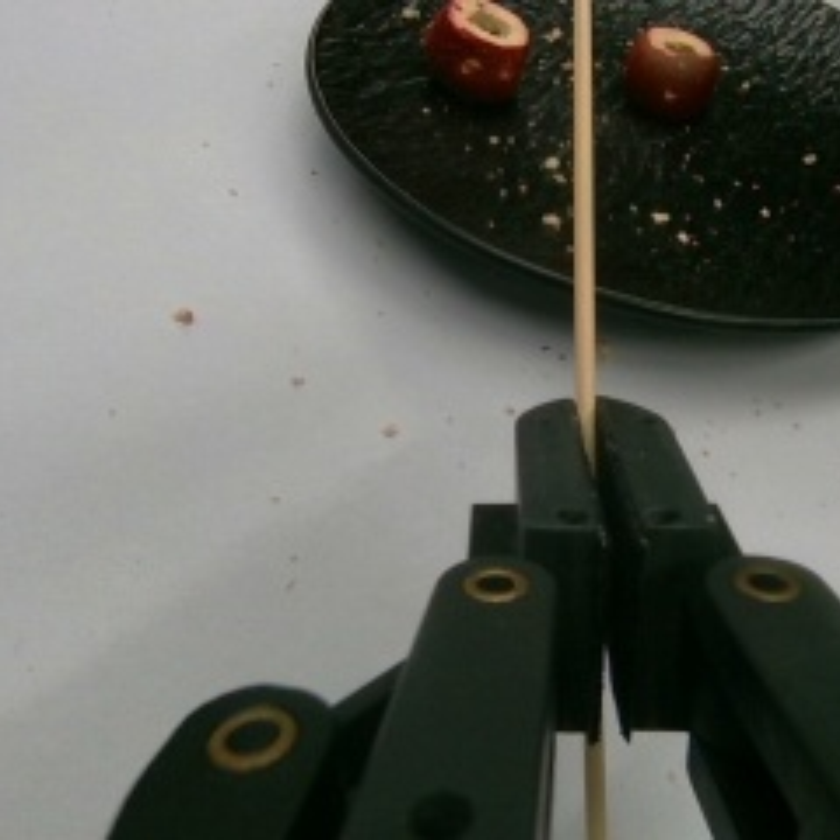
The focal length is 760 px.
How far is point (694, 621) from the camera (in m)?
0.072
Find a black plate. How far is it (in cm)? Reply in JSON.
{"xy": [806, 211], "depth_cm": 21.7}
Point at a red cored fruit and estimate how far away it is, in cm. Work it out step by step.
Location: (670, 75)
Edges: (628, 75), (719, 75)
Apparent size = 719 - 628 = 91 px
Real size ≈ 2.8 cm
Distance from the camera = focal length * real size / apparent size = 760 * 2.8 / 91 = 23.4 cm
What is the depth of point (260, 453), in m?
0.153
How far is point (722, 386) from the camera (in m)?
0.183
